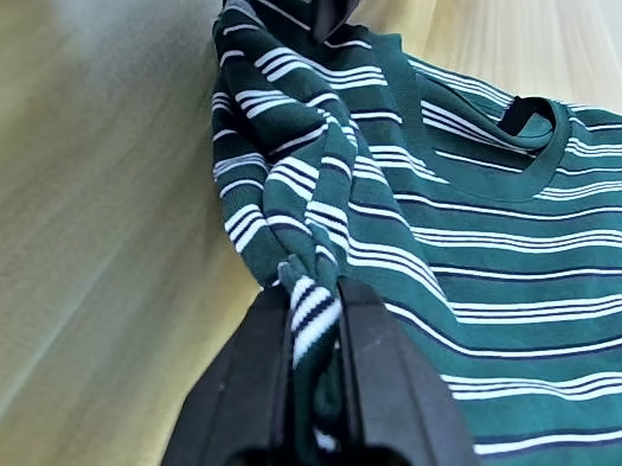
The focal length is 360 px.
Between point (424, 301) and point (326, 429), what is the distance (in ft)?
0.210

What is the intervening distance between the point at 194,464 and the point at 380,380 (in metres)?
0.032

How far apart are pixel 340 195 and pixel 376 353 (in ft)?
0.224

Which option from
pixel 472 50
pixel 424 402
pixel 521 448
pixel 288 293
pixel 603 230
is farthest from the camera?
pixel 472 50

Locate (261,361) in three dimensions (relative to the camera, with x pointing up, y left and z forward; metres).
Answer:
(-0.024, 0.009, 0.066)

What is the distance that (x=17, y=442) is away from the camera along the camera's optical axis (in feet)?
0.269

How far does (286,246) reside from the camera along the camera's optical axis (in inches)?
3.88

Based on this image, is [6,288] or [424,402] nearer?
[424,402]

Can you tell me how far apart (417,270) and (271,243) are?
0.055 meters

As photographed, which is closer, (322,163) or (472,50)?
(322,163)

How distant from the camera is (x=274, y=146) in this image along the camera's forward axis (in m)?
0.128

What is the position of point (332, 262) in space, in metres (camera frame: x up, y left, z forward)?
(-0.008, -0.006, 0.100)

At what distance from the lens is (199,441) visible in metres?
0.056

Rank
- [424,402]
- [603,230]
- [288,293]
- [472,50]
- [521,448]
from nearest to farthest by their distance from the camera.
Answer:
[424,402] → [288,293] → [521,448] → [603,230] → [472,50]

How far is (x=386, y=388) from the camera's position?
60mm

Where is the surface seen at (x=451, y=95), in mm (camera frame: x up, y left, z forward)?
(72, -74, 189)

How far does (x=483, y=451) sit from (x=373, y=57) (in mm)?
175

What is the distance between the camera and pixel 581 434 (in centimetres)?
12.5

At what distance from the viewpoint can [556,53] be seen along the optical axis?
29.4 centimetres

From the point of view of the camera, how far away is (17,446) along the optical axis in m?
0.082

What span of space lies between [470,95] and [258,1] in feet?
0.414

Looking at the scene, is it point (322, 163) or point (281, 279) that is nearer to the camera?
point (281, 279)

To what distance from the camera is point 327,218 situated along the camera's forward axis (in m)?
0.116
